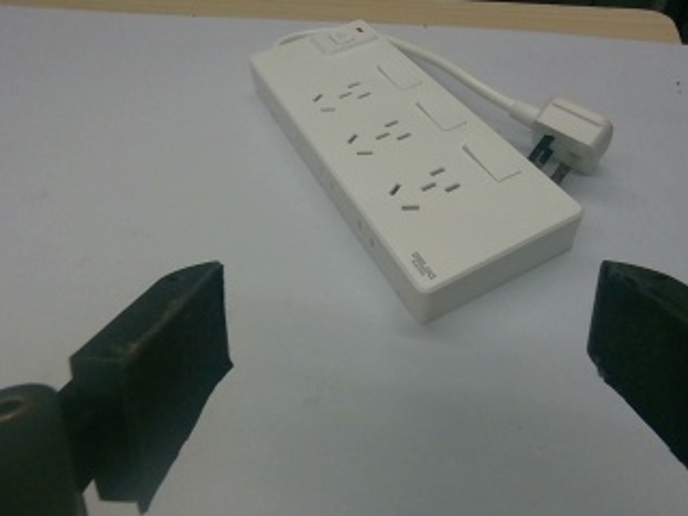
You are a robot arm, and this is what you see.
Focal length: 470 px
From the viewpoint, the spot at 164,24 is farther than the spot at 198,173 by approximately 4.8 in.
Relative to the camera, the spot at 29,327 sits at a depth of 8.8 in.
The depth of the spot at 471,119 is 9.6 in.
Looking through the camera, the spot at 678,108 is about 10.7 in away.
The range from the camera to the spot at 175,209 is 10.4 in.
In this image, the depth of the spot at 194,213 is roughly 10.3 in.
